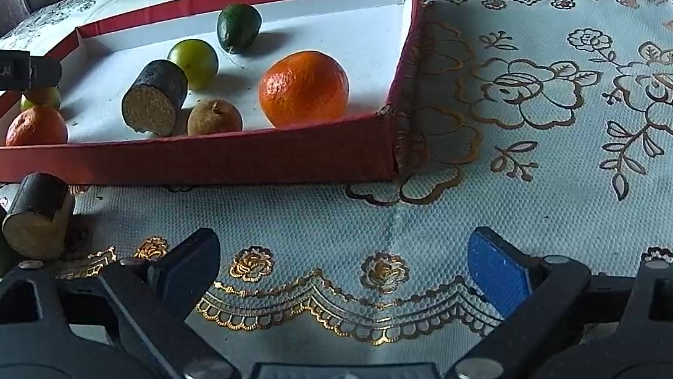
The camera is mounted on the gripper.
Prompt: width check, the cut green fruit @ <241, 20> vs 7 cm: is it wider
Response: Nope.

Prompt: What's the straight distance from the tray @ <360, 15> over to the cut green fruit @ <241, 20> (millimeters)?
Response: 86 mm.

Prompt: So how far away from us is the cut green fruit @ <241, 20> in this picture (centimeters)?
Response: 31.2 cm.

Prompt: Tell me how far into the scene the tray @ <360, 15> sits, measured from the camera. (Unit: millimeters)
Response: 331 mm.

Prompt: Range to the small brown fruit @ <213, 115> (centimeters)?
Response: 21.9 cm.

